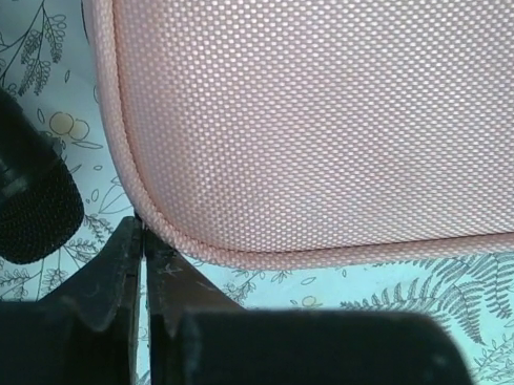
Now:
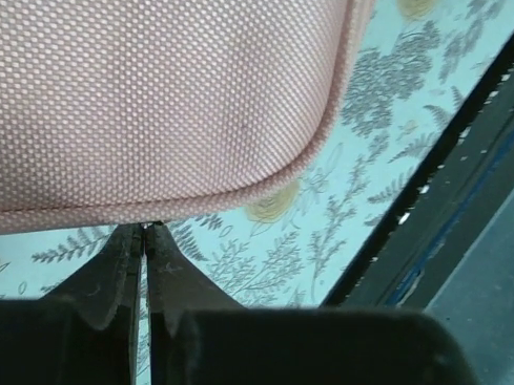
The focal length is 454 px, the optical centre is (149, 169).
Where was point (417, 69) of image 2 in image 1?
out of view
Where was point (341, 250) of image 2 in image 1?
out of view
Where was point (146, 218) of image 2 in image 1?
moved
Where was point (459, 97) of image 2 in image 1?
out of view
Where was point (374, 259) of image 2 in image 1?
out of view
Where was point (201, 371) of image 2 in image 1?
on the gripper
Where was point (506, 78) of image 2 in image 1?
out of view
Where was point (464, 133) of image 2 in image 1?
out of view
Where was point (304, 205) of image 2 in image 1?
out of view
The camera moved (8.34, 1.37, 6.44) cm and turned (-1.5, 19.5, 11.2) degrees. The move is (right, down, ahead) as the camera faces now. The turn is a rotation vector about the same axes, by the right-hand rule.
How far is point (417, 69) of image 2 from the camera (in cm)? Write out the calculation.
Same point in image 1: out of view, so can't triangulate
Depth by eye: about 28.3 cm
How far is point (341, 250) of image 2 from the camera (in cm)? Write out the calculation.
Same point in image 1: out of view, so can't triangulate
Depth by eye: about 32.2 cm
